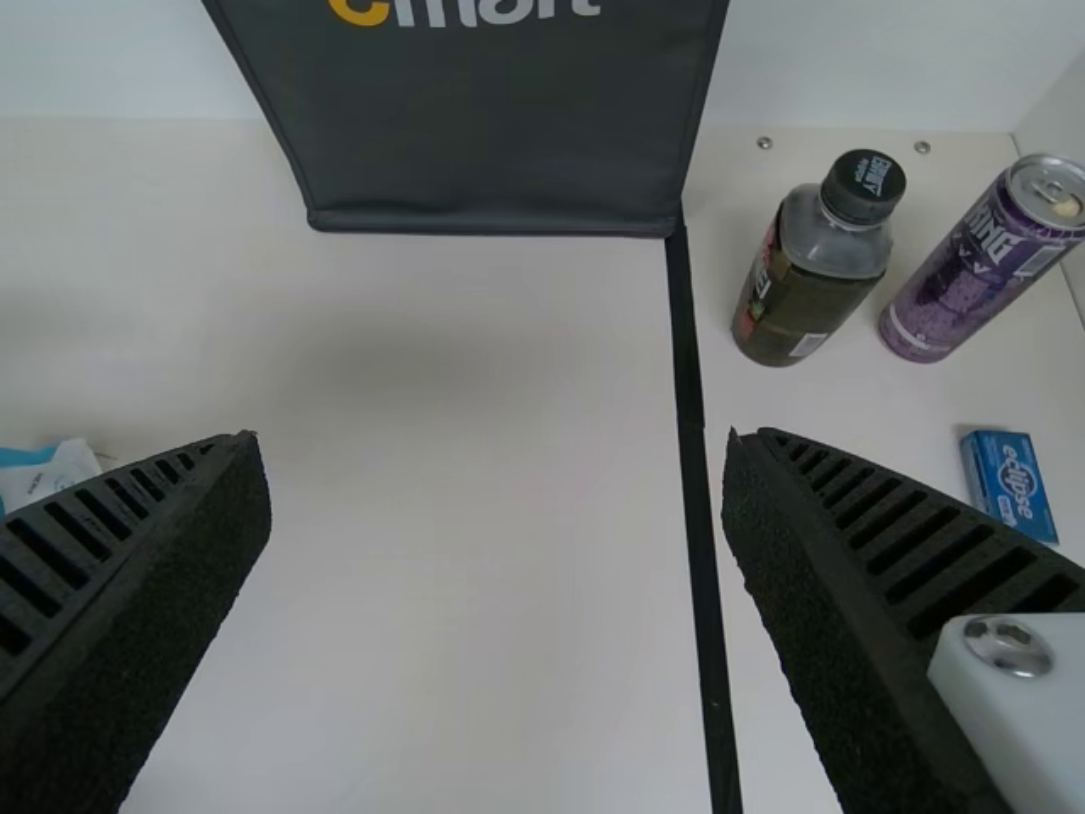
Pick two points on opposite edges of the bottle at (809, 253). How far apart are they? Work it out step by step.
True span ~ 6.9 cm
Opposite edges: (767, 235), (876, 282)
Apparent span = sqrt((876 - 767)**2 + (282 - 235)**2) = 119 px
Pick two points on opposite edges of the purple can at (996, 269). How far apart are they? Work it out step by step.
True span ~ 5.8 cm
Opposite edges: (957, 224), (1019, 295)
Apparent span = sqrt((1019 - 957)**2 + (295 - 224)**2) = 94 px
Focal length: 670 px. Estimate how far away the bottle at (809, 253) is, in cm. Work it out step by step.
Depth = focal length * true span / apparent span = 670 * 6.9 / 119 = 38.8 cm
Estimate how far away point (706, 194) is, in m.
0.561
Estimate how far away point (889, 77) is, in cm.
55.0
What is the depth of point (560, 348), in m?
0.497
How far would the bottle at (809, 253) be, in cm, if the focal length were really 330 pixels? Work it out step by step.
Depth = focal length * true span / apparent span = 330 * 6.9 / 119 = 19.1 cm
